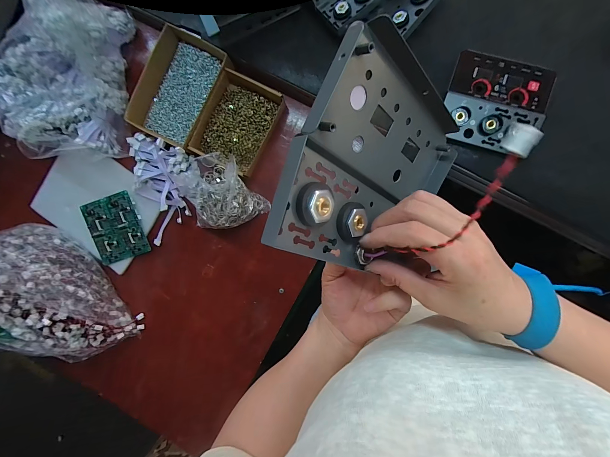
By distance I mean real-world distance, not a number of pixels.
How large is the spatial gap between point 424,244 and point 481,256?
1.36 inches

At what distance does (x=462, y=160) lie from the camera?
18.49 inches

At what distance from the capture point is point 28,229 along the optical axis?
55.9 centimetres

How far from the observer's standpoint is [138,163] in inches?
22.33

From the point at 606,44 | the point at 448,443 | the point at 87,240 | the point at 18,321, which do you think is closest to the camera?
the point at 448,443

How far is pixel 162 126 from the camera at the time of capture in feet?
1.890

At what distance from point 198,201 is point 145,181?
15.8 centimetres

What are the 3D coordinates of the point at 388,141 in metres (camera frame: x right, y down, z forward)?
(0.067, -0.069, 0.213)

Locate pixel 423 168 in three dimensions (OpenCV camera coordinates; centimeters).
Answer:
(11.1, -5.6, 25.1)

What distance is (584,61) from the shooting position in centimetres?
42.6

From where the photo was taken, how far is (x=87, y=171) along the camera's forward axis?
59.7cm

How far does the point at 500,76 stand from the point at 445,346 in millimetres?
459

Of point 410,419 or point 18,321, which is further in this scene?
point 18,321

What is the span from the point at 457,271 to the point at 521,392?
0.280 feet

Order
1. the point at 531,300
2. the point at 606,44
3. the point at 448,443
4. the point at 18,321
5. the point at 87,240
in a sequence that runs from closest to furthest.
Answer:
1. the point at 448,443
2. the point at 531,300
3. the point at 606,44
4. the point at 18,321
5. the point at 87,240

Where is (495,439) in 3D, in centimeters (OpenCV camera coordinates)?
(10.8, 12.0, 15.3)

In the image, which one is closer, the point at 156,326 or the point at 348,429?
the point at 348,429

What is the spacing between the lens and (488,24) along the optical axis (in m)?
0.450

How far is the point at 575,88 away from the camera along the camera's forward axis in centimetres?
43.1

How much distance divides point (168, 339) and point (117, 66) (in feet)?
1.949

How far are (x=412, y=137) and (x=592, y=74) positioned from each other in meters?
0.443

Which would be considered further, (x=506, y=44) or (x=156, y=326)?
(x=156, y=326)

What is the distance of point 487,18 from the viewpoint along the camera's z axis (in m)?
0.451
